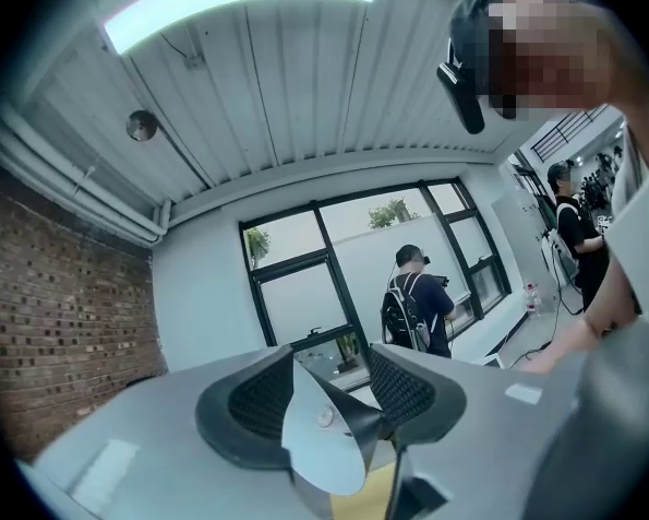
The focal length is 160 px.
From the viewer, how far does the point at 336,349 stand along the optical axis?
1598 millimetres

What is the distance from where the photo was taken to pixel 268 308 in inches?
65.14

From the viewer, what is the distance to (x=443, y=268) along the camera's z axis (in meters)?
1.869

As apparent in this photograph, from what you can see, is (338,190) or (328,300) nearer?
(328,300)

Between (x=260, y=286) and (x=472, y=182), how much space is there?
142.14 inches

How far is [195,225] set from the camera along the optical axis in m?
1.594

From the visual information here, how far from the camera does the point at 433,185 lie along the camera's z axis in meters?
2.244

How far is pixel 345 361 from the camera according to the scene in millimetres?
1577

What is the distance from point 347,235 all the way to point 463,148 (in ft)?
8.551

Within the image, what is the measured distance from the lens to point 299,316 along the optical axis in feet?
5.405

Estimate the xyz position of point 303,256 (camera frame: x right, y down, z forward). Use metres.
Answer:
(-0.226, -0.042, 1.783)

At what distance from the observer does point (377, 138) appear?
162.1cm

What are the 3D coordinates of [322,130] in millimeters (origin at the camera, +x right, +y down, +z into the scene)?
(-33, -1274, 1391)

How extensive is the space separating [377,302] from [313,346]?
0.837 m

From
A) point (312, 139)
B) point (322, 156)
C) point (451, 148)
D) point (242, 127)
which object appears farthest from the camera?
point (451, 148)

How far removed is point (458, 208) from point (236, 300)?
11.074ft

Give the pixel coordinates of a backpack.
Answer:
[412,304]

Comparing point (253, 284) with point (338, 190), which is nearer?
point (253, 284)
